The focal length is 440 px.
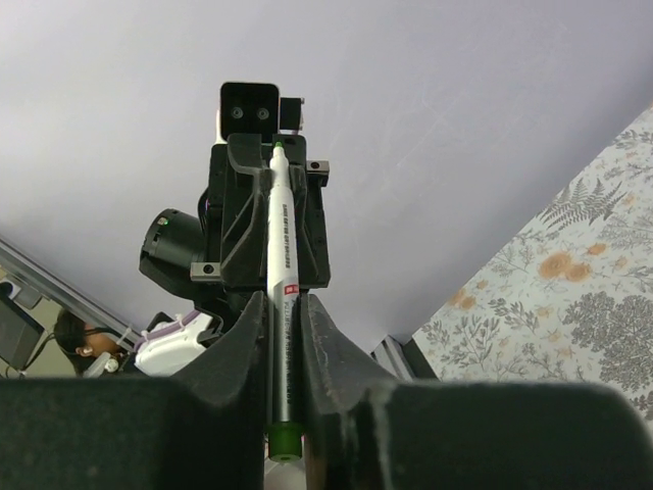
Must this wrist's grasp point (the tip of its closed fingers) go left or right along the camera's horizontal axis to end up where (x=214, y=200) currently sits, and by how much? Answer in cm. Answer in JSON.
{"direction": "left", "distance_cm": 5.5}

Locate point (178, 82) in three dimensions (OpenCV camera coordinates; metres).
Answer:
(-0.224, -0.245, 0.649)

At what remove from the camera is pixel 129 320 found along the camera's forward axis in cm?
75.7

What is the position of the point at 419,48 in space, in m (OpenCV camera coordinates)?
(0.140, -0.298, 0.684)

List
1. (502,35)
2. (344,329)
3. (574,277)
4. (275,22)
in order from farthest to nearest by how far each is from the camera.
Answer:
(344,329), (502,35), (275,22), (574,277)

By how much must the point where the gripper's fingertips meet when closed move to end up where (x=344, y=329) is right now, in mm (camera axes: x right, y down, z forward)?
(44, 135, 668)

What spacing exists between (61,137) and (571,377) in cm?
75.9

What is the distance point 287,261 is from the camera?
148 millimetres

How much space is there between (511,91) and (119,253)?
0.690 metres

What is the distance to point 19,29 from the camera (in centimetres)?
59.4

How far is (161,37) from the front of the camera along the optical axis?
627mm

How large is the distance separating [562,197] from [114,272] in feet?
2.417

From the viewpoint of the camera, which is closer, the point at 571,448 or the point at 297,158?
the point at 571,448

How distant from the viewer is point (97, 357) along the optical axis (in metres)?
0.745

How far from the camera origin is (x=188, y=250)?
32.8 centimetres

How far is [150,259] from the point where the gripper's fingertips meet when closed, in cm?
22.5

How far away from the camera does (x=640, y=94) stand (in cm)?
75.0

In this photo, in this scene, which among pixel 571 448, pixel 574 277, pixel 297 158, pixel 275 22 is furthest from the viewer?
pixel 275 22

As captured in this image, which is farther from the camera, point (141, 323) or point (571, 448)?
point (141, 323)

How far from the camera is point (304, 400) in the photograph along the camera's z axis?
106mm

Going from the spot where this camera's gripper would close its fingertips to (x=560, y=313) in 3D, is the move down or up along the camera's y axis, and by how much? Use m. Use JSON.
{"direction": "down", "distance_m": 0.066}

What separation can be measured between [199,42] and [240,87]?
40.8cm

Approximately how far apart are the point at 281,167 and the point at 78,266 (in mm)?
672

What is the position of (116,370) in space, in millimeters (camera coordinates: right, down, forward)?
(-343, 204, 691)

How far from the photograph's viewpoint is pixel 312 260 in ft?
0.733

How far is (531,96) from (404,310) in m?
0.411

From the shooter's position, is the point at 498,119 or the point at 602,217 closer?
the point at 602,217
